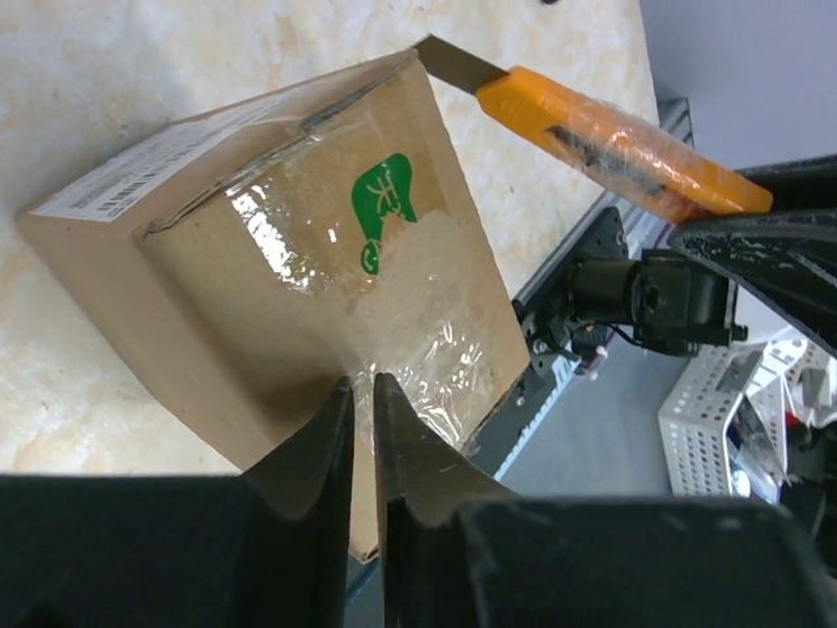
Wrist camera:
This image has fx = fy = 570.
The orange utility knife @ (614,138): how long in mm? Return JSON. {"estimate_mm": 122}
